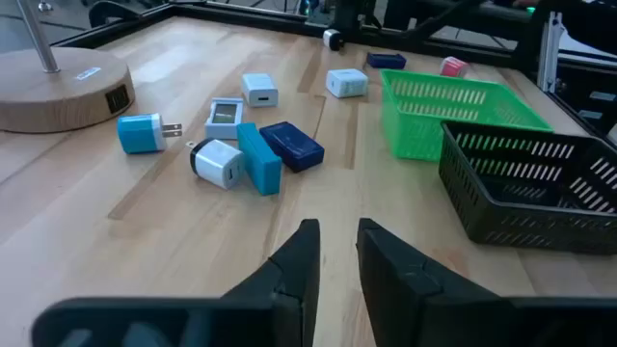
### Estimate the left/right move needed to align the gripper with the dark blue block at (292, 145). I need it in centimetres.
left 2.8 cm

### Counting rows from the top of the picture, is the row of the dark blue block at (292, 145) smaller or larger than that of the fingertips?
smaller

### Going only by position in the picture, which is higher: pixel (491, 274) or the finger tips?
the finger tips

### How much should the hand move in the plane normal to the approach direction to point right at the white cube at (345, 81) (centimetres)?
right 3.4 cm and up 3.3 cm

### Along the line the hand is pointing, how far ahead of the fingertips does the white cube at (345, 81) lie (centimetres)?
33.1 cm

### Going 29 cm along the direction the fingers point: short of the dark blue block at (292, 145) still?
no

